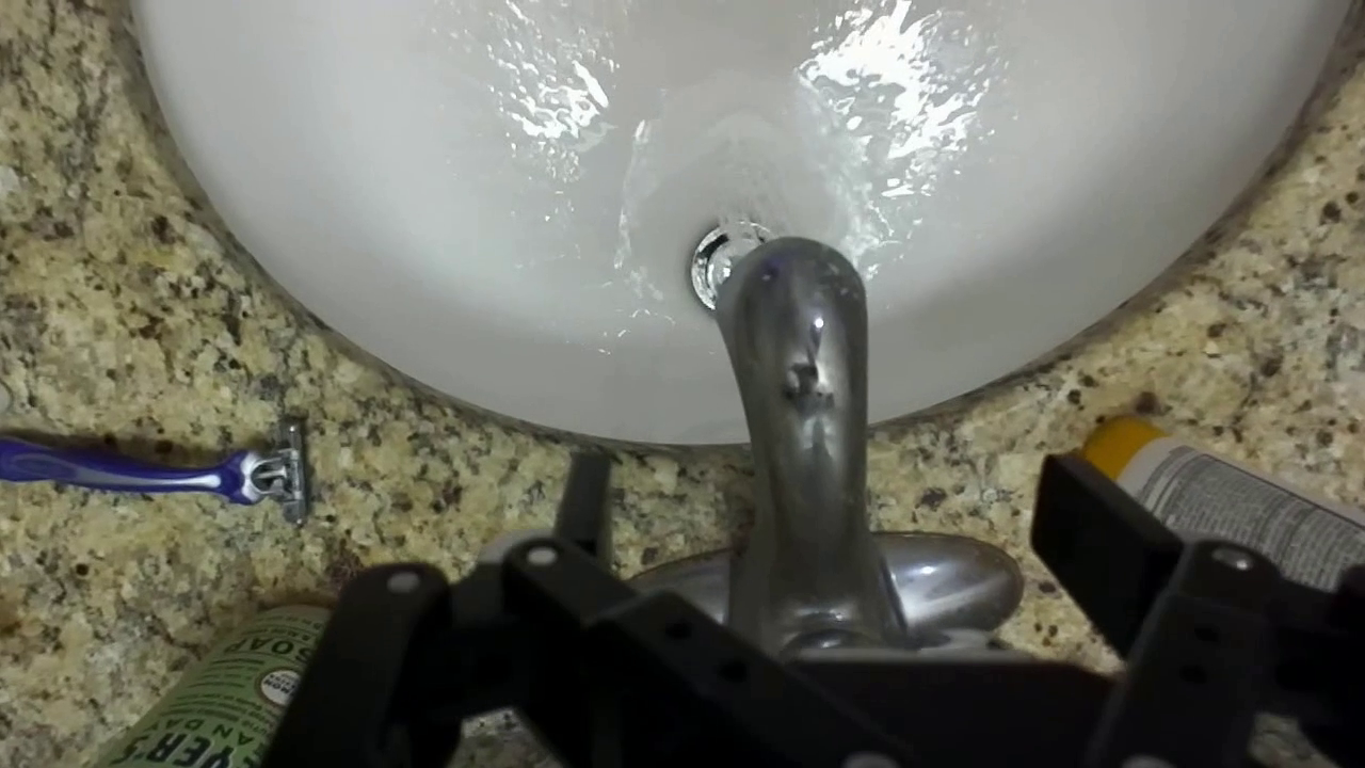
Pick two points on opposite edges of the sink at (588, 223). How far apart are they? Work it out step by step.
Real span ≈ 35.3 cm
Edges: (225, 223), (1214, 223)
Span in pixels = 1214 - 225 = 989 px
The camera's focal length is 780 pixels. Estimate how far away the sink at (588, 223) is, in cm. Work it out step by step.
Distance = focal length × real span / span in pixels = 780 × 35.3 / 989 = 27.8 cm
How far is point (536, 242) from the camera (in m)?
0.280
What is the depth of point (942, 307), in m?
0.279
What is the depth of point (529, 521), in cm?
28.9
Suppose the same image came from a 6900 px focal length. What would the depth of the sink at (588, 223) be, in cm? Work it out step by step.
Distance = focal length × real span / span in pixels = 6900 × 35.3 / 989 = 246.3 cm
